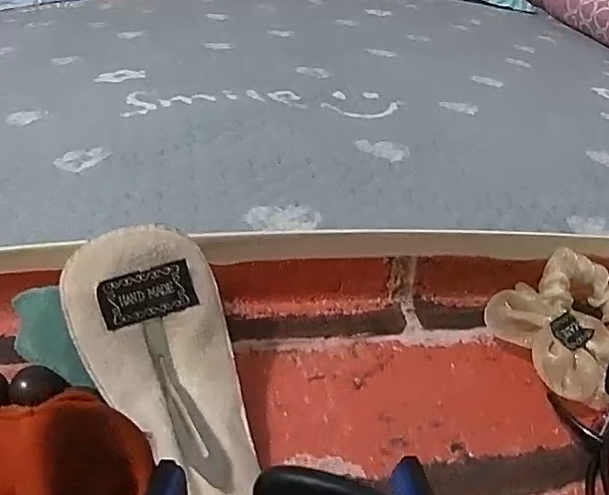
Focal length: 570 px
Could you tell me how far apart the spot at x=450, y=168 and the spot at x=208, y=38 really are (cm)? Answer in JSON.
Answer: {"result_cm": 43.6}
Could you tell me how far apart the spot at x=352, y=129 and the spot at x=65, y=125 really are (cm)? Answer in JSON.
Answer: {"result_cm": 22.4}
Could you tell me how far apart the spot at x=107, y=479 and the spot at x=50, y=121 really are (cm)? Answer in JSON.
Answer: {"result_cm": 40.3}
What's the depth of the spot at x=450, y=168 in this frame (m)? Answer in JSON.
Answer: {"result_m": 0.382}
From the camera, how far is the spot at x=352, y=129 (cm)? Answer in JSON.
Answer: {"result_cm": 42.7}
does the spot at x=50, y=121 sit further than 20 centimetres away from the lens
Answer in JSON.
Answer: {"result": true}
